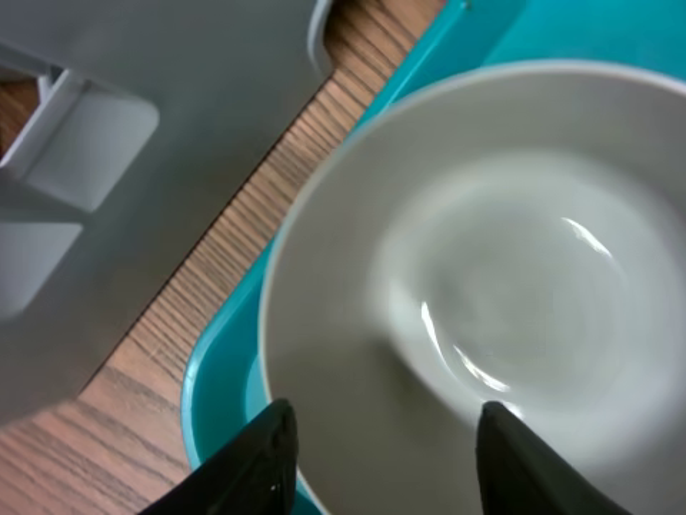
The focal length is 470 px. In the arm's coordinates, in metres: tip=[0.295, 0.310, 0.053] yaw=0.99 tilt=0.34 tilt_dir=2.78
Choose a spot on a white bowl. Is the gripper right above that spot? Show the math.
White bowl: at (562, 243)
Spot straight below the gripper: (394, 369)
Error right in the picture ≈ 0.045 m
Error up in the picture ≈ 0.035 m
Picture right, in the arm's axes = (cos(yaw), sin(yaw)) = (cos(0.99), sin(0.99)) = (0.549, 0.836)
Picture up, in the arm's axes = (-sin(yaw), cos(yaw)) = (-0.836, 0.549)
Move = error right × picture right + error up × picture up = 0.045 × (0.549, 0.836) + 0.035 × (-0.836, 0.549) = (-0.005, 0.057) m
Target = tip + move = (0.295, 0.310) + (-0.005, 0.057) = (0.290, 0.367) m
Length of the move = √((-0.005)² + 0.057²) = 0.057 m
Lined up (within 0.02 m)? 0.057 ≥ 0.02, so no
